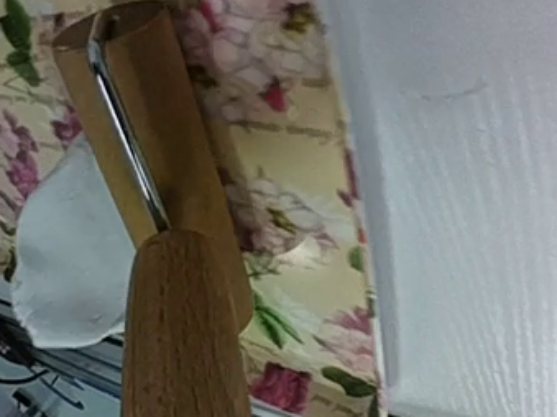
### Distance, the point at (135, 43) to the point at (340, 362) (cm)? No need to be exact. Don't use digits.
Thirteen centimetres.

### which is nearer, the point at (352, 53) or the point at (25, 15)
The point at (352, 53).

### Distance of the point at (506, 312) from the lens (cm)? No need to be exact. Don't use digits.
Fifteen centimetres.

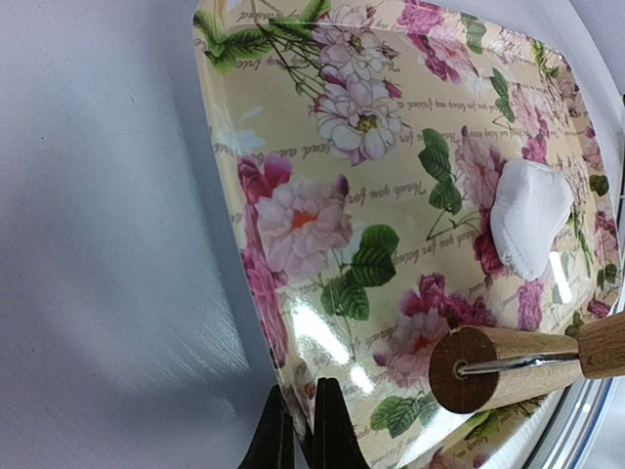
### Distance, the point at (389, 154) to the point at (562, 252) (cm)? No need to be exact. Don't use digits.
Fifteen centimetres.

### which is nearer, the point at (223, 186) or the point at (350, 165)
The point at (223, 186).

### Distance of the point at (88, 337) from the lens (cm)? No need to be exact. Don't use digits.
Eight centimetres.

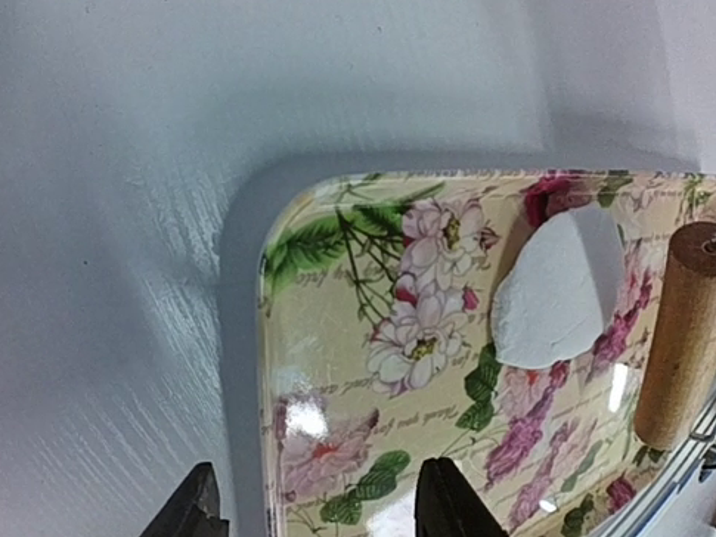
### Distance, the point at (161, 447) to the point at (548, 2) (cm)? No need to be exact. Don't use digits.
Twenty centimetres.

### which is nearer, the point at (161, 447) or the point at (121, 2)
The point at (121, 2).

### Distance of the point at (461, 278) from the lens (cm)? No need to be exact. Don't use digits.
Sixteen centimetres.

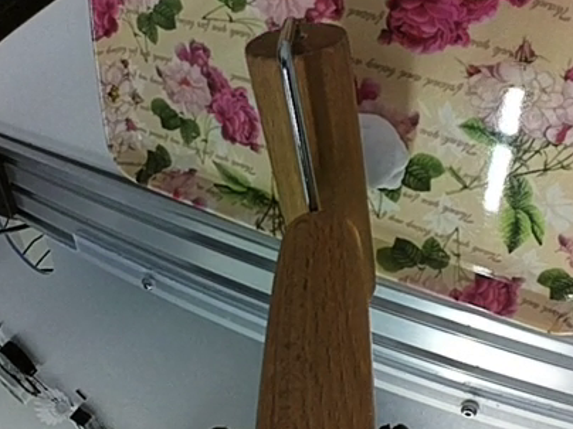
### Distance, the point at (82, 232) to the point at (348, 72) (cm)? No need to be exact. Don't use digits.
Thirty-two centimetres.

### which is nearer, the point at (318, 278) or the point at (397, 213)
The point at (318, 278).

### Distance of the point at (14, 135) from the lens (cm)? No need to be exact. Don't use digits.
Thirty-nine centimetres.

